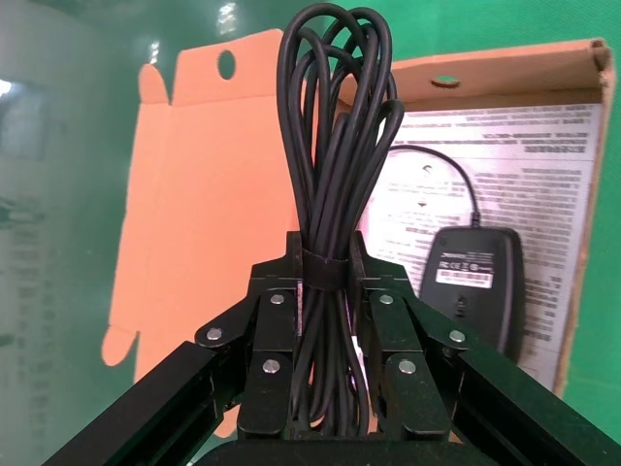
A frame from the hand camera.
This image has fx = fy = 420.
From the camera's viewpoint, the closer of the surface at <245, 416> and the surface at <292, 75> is the surface at <245, 416>.
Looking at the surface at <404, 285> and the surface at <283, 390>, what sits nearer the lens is the surface at <283, 390>.
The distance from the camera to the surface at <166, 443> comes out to 9 cm.
